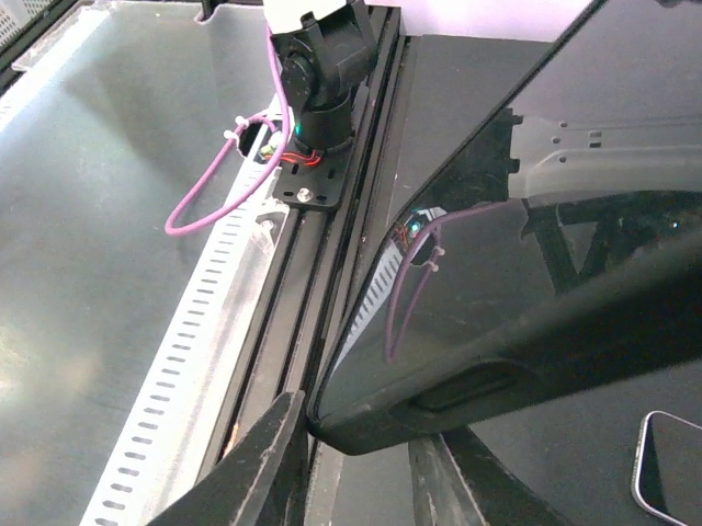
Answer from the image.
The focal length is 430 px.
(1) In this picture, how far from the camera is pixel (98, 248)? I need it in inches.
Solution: About 17.0 in from the camera.
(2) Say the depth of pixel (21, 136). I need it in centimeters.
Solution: 53.7 cm or so.
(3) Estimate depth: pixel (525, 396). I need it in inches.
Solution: Somewhere near 1.9 in.
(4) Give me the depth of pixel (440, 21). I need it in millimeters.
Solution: Somewhere near 631 mm.
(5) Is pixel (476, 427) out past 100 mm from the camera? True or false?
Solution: True
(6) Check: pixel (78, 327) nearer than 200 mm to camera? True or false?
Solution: False
